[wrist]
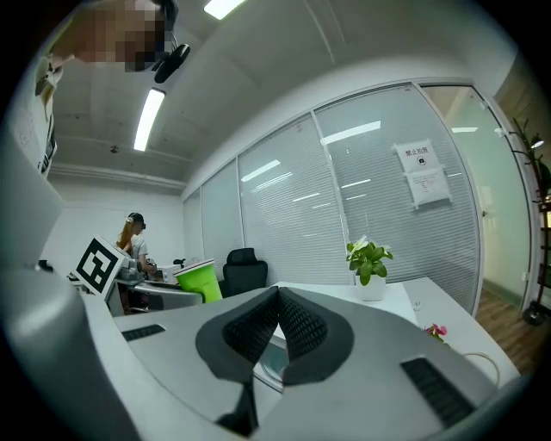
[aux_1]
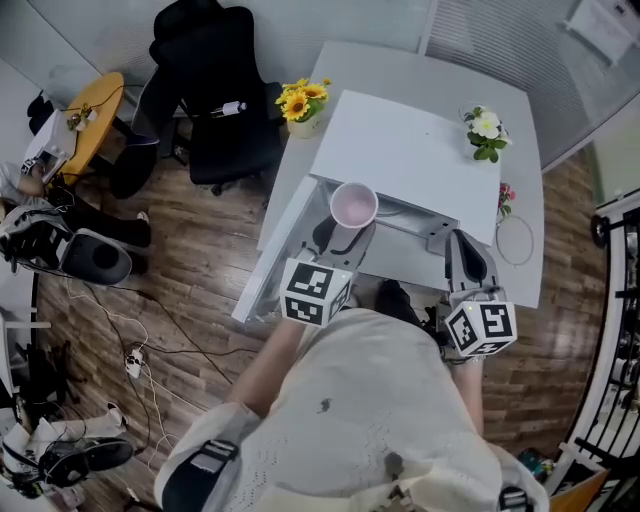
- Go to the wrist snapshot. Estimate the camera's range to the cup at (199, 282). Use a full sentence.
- From where the picture was taken, the cup at (199, 282) is about 0.17 m away.
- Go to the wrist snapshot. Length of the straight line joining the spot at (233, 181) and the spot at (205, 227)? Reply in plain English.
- Straight-line distance, the spot at (233, 181) to the spot at (205, 227): 1.03 m.
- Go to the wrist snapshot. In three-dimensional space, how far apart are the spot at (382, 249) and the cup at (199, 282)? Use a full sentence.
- Going straight from the spot at (382, 249) to the cup at (199, 282) covers 0.35 m.
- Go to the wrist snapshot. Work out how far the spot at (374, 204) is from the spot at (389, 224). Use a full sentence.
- The direct distance between the spot at (374, 204) and the spot at (389, 224) works out to 0.18 m.
